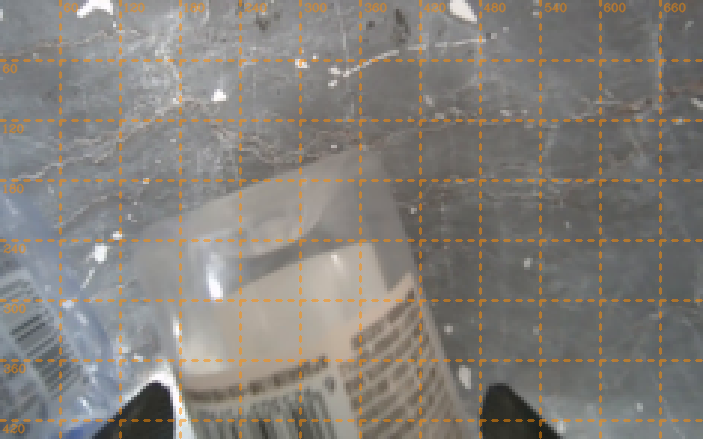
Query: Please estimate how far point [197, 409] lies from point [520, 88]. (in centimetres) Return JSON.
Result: {"estimate_cm": 11.4}
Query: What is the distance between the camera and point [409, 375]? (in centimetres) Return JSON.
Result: {"estimate_cm": 7.0}
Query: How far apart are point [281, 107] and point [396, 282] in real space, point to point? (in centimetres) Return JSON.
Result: {"estimate_cm": 6.8}
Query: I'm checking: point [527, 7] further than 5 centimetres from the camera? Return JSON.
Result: {"estimate": true}
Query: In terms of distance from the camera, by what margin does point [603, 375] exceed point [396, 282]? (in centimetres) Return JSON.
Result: {"estimate_cm": 6.0}
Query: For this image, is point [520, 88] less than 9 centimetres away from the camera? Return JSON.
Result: {"estimate": false}
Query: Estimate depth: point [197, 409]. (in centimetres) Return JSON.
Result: {"estimate_cm": 7.4}
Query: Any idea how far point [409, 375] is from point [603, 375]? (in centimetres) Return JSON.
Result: {"estimate_cm": 9.4}
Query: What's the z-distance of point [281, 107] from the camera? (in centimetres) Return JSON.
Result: {"estimate_cm": 11.7}
